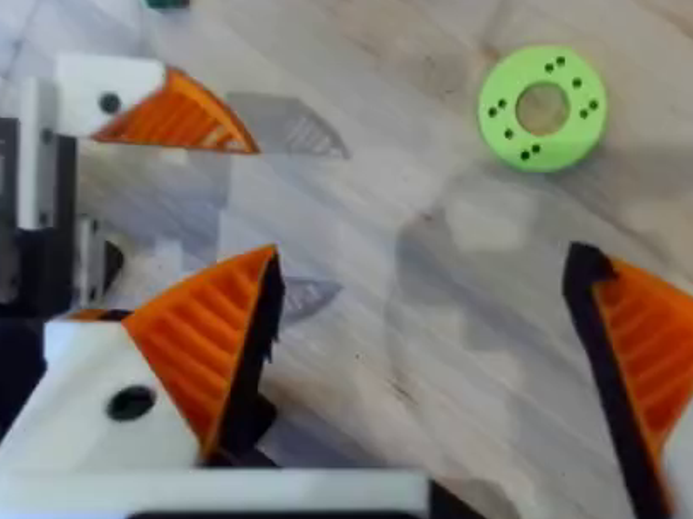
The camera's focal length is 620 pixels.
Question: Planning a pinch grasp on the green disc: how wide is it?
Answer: approximately 3.4 in

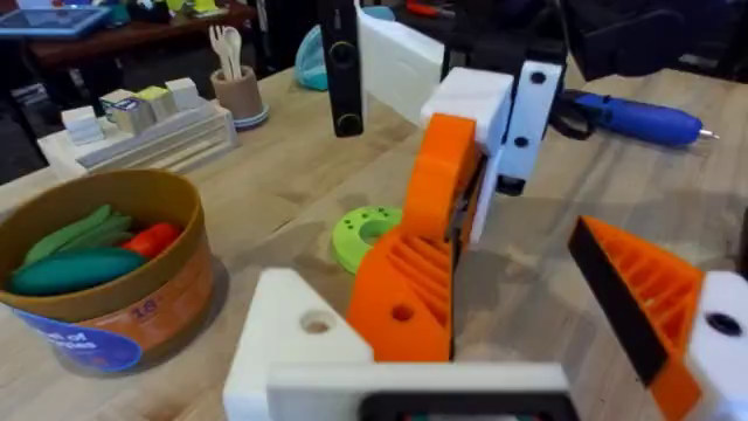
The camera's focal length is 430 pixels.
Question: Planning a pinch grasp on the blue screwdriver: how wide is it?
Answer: approximately 1.7 in

